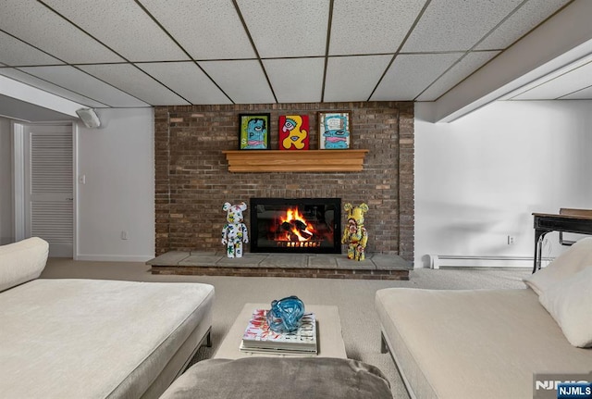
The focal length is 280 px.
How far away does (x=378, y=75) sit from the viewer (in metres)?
2.99

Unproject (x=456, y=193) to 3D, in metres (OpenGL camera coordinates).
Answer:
(2.19, 0.08, -3.88)

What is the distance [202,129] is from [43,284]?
2.81 meters

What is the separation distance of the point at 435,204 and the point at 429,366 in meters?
3.26

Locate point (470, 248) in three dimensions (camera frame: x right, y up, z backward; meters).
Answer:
(2.37, -0.67, -3.85)

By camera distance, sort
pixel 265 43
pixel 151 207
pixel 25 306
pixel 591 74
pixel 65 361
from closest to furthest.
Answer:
pixel 65 361, pixel 25 306, pixel 265 43, pixel 591 74, pixel 151 207

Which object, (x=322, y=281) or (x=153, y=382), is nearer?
(x=153, y=382)

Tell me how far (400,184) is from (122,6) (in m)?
3.44

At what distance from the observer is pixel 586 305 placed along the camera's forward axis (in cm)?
115

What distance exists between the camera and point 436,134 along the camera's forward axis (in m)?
3.89

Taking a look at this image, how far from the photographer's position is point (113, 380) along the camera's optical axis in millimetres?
928

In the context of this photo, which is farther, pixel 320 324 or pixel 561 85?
pixel 561 85

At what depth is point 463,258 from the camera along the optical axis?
3.82 m

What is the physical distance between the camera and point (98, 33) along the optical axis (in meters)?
2.18

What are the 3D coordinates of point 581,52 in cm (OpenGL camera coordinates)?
(192, 99, -190)

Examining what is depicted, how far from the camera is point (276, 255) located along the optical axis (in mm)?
3875

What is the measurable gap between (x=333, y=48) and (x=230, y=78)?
1.21 meters

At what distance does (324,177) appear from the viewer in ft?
13.1

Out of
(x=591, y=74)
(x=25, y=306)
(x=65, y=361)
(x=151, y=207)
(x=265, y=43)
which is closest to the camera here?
(x=65, y=361)

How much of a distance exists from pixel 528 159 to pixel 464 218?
3.70 feet

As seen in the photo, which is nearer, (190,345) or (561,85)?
(190,345)

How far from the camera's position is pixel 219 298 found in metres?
2.78

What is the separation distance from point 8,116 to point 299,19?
4.40 metres
